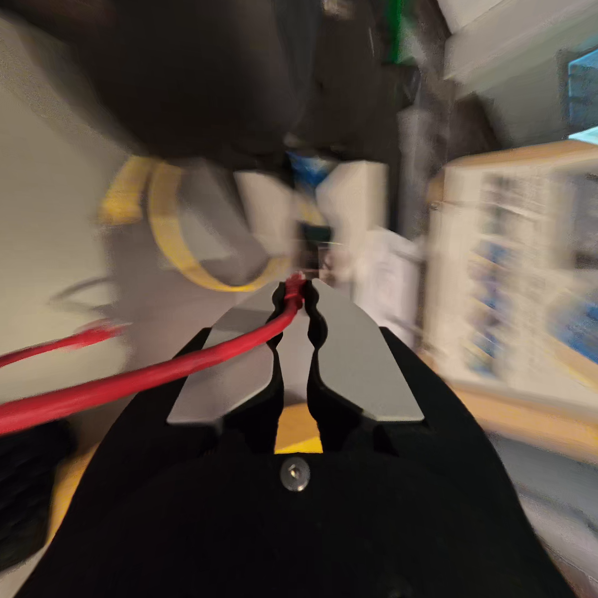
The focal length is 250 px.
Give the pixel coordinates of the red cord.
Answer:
(162, 378)

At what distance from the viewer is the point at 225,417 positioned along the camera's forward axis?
0.065 meters

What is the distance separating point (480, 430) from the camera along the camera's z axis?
6.2 centimetres

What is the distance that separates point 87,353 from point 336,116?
261 millimetres

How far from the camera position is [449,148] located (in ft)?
8.517

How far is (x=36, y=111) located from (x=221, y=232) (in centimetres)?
16.2

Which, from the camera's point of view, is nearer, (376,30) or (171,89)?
(171,89)

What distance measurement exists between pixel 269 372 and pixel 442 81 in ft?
11.722

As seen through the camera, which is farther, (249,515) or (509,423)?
(509,423)

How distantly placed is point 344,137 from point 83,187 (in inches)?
8.88

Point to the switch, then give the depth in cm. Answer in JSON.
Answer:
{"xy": [312, 255], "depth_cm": 16.2}

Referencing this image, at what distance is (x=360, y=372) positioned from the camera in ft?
0.253

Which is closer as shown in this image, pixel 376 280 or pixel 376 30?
pixel 376 30

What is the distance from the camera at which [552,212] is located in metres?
0.301

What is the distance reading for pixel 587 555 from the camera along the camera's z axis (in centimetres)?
249.0

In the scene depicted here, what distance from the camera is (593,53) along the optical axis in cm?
243.9

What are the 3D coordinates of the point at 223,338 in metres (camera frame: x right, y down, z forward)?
(-0.027, 0.014, 0.090)

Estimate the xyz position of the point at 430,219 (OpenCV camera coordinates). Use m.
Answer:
(0.192, -0.116, 0.367)

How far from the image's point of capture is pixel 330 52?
9.2 cm
